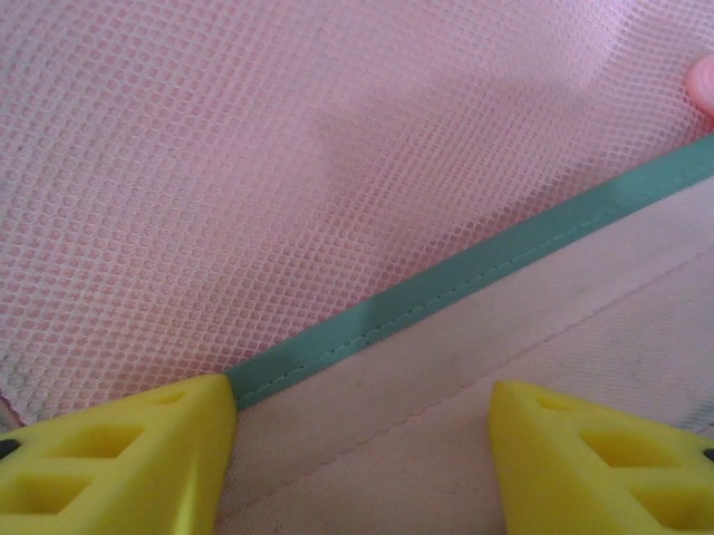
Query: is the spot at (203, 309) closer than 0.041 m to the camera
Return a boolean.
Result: false
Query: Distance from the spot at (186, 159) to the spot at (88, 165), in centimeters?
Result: I'd say 1.7 cm.
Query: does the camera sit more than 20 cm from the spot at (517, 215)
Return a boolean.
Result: false
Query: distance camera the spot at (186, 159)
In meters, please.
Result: It's roughly 0.084 m from the lens.
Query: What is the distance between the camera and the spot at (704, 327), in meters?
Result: Its depth is about 0.101 m.
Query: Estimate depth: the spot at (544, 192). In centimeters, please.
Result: I'd estimate 10.4 cm.
